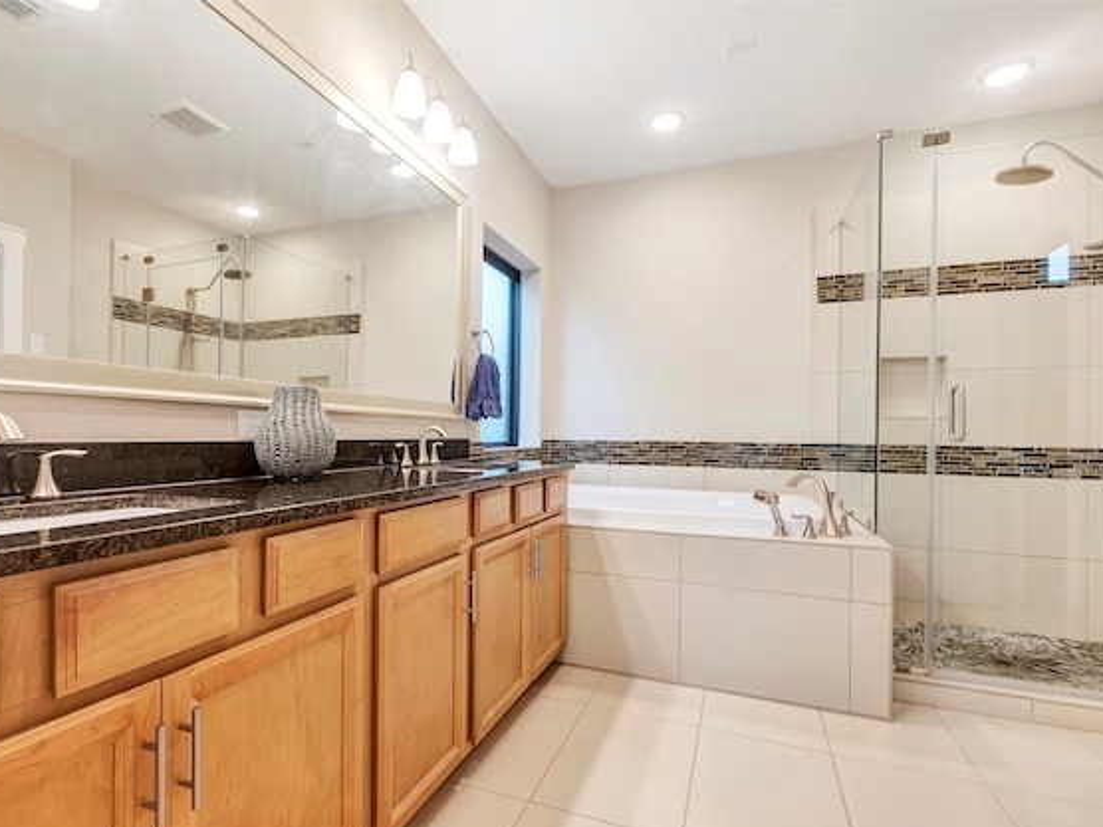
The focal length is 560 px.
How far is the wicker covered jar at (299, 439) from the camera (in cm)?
143.8
